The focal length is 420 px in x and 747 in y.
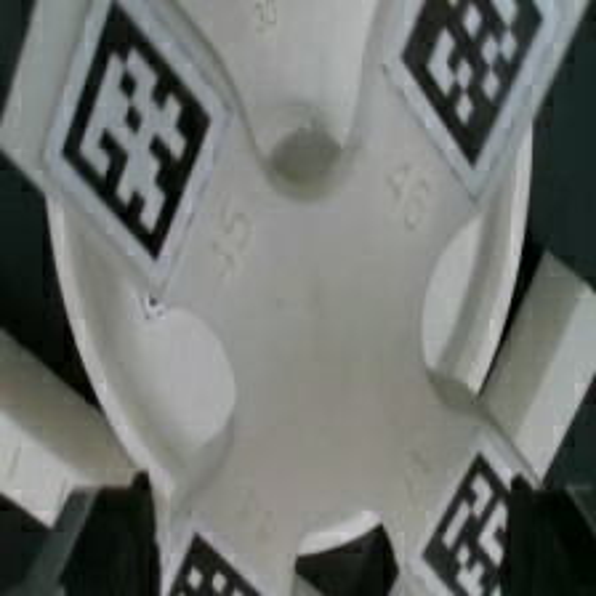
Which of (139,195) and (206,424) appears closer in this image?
(139,195)

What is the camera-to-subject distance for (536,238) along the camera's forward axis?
0.206 m

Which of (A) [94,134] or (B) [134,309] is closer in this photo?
(A) [94,134]

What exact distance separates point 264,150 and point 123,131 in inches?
4.28

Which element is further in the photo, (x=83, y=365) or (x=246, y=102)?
(x=83, y=365)

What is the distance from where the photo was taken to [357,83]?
0.182m

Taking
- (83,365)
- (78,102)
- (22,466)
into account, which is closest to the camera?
(78,102)

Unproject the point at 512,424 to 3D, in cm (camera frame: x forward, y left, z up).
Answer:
(19.7, -9.8, -3.4)

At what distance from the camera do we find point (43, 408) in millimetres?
186

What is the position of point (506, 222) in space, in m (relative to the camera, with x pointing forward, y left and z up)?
(0.198, -0.096, 0.019)

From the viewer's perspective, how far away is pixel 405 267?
0.086m

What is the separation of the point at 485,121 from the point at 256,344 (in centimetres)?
5.2

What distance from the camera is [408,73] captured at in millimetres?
80

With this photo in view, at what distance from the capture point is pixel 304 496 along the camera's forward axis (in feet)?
0.309

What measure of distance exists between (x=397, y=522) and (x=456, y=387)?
2.2cm

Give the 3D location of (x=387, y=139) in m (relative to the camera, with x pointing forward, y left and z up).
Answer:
(0.082, -0.016, 0.017)

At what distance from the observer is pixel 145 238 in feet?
0.267

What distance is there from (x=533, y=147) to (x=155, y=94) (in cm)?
18.2

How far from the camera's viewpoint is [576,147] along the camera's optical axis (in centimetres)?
19.9

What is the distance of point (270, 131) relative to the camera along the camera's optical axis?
0.599 feet

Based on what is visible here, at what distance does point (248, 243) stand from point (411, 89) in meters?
0.035

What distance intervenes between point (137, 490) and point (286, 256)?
0.036m

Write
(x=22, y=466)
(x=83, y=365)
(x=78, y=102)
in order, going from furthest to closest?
1. (x=83, y=365)
2. (x=22, y=466)
3. (x=78, y=102)
